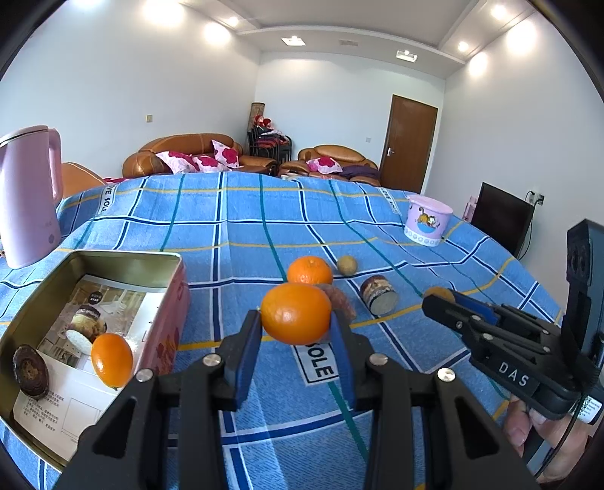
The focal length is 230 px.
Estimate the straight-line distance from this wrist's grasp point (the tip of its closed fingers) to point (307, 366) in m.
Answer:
0.058

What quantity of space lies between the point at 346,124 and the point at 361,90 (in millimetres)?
756

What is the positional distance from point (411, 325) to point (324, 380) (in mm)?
115

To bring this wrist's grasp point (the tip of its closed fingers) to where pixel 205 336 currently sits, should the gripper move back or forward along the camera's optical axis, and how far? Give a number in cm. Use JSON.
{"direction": "forward", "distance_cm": 4.1}

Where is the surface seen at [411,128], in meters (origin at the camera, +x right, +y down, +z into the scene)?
(2.077, -2.329, 3.282)

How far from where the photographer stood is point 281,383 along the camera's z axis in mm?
145

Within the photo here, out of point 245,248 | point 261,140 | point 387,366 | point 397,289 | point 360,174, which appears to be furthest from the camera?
point 261,140

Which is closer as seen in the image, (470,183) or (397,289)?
(397,289)

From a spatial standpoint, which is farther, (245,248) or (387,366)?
(245,248)

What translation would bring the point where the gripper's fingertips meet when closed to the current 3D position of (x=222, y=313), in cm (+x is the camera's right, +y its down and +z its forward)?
(-6.5, 1.5, 6.5)

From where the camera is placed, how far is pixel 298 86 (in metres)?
3.434

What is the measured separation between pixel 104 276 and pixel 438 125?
4711mm

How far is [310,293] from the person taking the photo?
118 mm

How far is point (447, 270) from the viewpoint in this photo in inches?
12.90

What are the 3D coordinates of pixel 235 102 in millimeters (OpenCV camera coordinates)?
(-1027, -2661, 3203)

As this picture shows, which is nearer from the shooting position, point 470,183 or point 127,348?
point 127,348

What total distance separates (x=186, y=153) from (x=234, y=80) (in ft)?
6.206

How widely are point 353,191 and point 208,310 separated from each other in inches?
15.85

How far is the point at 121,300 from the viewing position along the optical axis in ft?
0.590

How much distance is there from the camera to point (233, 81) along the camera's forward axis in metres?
2.912

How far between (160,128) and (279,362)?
9.763 ft

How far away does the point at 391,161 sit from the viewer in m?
3.664

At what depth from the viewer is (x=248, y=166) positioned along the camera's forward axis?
9.781 feet

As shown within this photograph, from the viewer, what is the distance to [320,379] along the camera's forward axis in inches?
6.04

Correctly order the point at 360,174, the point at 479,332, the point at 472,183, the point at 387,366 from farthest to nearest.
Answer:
the point at 360,174
the point at 472,183
the point at 479,332
the point at 387,366

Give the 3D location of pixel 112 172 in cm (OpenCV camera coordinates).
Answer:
(-187.4, -87.8, 168.8)

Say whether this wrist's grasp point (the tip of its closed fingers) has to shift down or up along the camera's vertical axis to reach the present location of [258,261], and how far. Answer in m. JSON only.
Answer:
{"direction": "up", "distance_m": 0.030}
